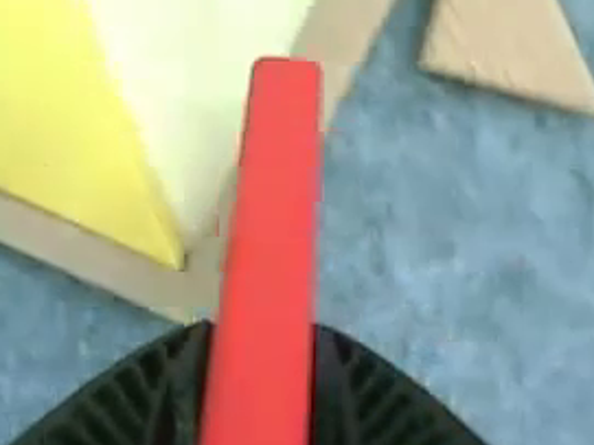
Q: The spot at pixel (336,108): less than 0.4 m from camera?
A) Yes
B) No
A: A
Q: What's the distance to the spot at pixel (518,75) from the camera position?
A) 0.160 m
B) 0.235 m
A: A
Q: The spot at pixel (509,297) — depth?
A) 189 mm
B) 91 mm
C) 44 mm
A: A
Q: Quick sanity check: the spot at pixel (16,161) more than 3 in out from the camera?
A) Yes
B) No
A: A
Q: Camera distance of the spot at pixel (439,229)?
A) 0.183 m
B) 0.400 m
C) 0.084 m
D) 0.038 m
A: A
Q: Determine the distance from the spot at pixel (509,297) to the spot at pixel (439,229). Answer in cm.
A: 2.0 cm
